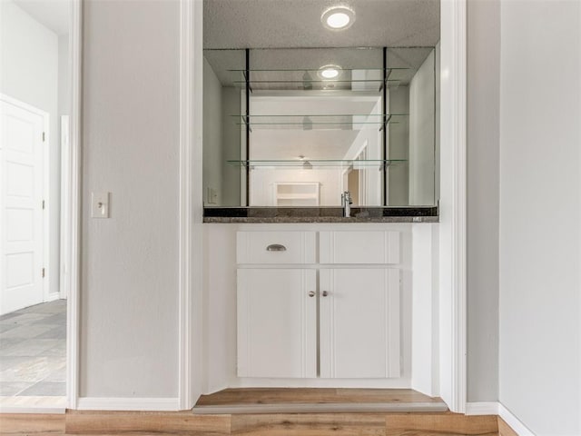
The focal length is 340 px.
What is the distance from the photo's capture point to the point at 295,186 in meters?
2.13

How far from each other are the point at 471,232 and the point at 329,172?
35.8 inches

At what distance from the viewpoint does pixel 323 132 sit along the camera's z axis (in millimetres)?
2191

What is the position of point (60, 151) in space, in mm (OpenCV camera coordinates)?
(-2527, -733, 3740)

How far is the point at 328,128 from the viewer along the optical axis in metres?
2.19

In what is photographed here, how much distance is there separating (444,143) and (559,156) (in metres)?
0.48

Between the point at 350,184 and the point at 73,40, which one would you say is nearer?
the point at 73,40

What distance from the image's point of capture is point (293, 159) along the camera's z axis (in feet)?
7.15

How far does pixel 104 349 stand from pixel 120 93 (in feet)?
3.81

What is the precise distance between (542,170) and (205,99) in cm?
163

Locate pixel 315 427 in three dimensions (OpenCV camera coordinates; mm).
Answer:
(110, 923, 1502)

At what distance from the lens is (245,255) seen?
1695mm

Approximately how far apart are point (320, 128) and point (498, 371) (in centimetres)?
161

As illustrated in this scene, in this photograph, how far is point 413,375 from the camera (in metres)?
1.68

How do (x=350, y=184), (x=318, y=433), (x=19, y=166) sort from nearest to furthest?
(x=318, y=433)
(x=350, y=184)
(x=19, y=166)

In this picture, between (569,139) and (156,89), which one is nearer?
(569,139)

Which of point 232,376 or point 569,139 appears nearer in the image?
point 569,139

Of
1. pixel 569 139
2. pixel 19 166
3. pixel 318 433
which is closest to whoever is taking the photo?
pixel 569 139

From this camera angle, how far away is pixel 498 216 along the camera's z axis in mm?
1518

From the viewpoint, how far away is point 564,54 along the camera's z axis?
3.84 feet

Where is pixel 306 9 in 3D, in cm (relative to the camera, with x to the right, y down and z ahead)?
(9, -123, 200)

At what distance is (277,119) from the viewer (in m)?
2.20

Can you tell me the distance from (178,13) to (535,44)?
148 centimetres
